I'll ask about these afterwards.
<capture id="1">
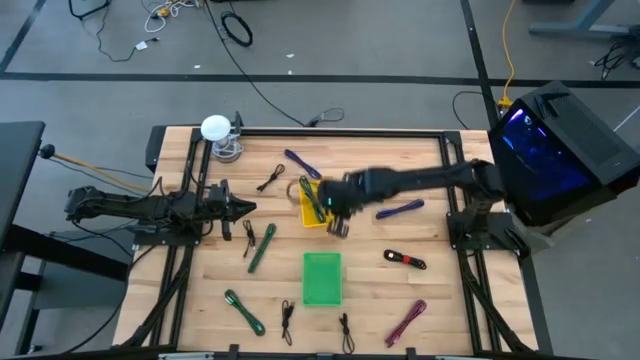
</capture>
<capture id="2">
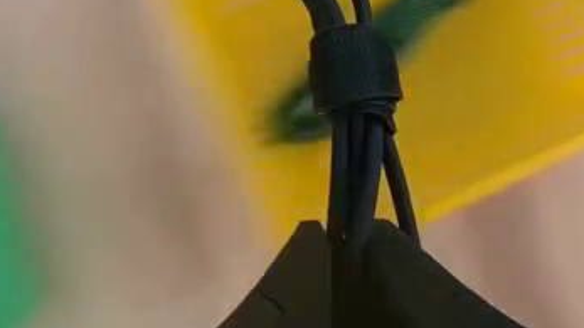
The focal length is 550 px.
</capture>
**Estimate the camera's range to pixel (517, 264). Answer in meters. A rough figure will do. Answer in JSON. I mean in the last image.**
{"value_m": 0.24}

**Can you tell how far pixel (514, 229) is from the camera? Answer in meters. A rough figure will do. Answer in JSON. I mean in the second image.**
{"value_m": 0.24}

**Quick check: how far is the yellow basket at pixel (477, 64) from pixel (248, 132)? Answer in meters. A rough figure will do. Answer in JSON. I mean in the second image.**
{"value_m": 0.10}

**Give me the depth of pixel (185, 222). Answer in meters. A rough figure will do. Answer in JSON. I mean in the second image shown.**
{"value_m": 0.23}

